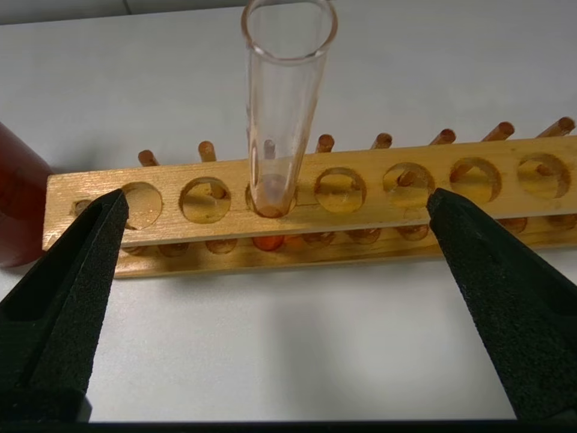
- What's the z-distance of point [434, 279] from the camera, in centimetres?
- About 25 centimetres
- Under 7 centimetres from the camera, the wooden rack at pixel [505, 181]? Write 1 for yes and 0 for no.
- 0
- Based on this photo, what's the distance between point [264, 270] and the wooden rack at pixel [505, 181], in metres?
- About 0.14 metres
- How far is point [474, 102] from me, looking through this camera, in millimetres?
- About 293 millimetres
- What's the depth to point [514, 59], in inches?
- About 12 inches
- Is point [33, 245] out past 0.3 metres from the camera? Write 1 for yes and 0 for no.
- 0
